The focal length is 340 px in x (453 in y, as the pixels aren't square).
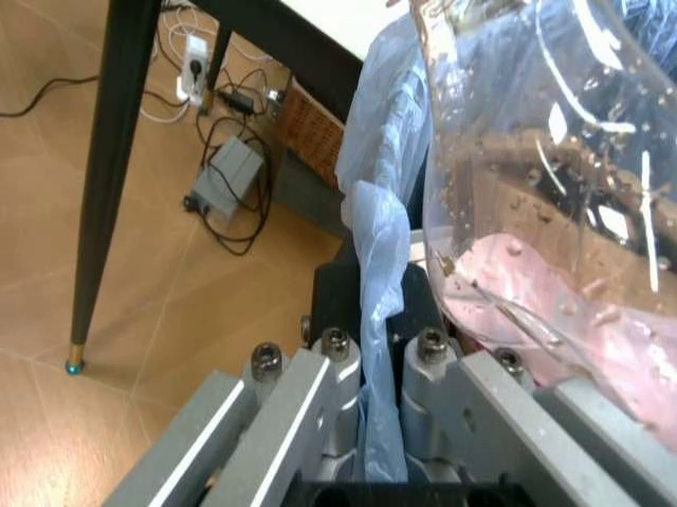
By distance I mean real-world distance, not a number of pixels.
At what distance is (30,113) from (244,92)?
0.675 meters

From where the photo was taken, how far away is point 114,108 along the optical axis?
1.344 feet

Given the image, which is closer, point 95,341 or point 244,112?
point 95,341

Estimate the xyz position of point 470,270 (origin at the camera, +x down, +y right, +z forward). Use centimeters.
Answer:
(0.4, 5.1, 13.0)

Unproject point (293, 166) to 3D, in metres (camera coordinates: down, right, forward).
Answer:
(-0.243, -0.149, 1.209)

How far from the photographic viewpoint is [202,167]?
1.132 meters

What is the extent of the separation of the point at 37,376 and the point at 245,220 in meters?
0.598

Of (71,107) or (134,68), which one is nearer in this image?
(134,68)

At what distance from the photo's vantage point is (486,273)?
0.128m

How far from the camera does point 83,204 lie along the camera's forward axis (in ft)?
1.629

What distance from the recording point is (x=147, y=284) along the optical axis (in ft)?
2.927

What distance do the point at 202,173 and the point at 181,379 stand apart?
48.5cm

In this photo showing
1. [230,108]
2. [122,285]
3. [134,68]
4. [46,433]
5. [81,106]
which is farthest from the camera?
[230,108]

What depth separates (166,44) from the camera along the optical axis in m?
1.297

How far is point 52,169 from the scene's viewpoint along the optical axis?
0.903m

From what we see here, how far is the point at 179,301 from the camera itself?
2.993 feet

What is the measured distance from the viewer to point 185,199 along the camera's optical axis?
40.77 inches

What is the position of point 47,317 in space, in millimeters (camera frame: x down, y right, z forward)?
(98, -642, 757)

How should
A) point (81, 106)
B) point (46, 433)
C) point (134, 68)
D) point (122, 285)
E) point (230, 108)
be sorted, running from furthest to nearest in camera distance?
point (230, 108) → point (81, 106) → point (122, 285) → point (46, 433) → point (134, 68)

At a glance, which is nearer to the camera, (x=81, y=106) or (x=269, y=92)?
(x=81, y=106)

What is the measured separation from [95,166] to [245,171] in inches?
28.05

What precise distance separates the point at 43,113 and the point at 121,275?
445 mm

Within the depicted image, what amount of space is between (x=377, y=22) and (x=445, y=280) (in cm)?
23.1
